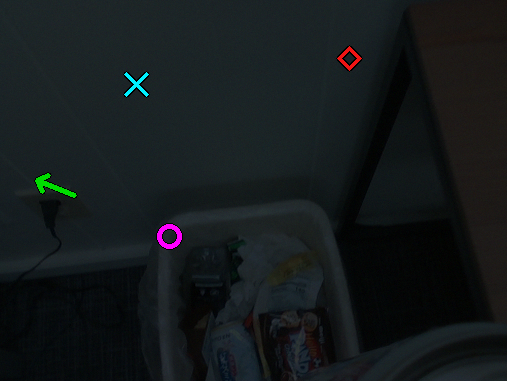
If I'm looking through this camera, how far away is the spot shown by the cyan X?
63.8 centimeters
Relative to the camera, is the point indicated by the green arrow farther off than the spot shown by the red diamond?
Yes
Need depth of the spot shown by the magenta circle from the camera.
86.9 centimeters
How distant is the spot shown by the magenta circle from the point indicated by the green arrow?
18.7 centimeters
